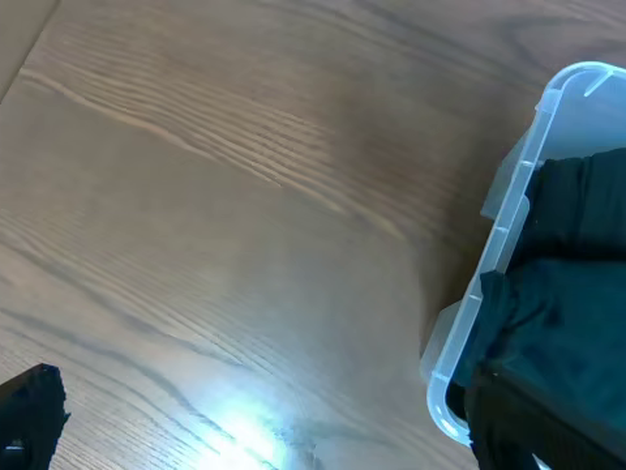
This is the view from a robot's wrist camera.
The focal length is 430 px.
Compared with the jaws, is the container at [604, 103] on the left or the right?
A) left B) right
B

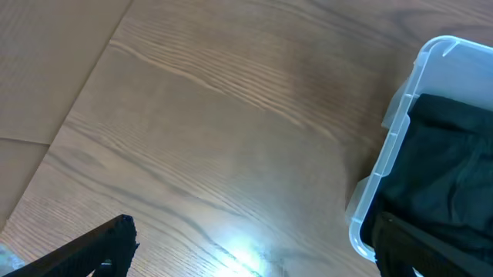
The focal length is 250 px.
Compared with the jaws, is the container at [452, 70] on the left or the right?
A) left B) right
B

